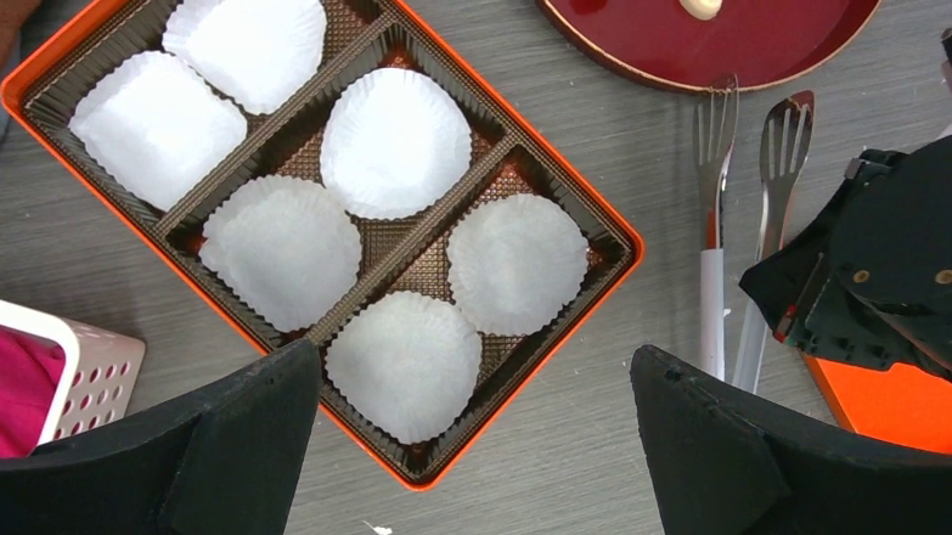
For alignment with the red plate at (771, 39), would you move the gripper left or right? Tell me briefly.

Hmm, right.

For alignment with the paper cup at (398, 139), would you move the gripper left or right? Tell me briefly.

Hmm, left.

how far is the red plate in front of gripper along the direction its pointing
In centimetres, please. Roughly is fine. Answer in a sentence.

That'd be 31 centimetres.

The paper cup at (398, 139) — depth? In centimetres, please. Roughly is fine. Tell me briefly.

Roughly 35 centimetres.

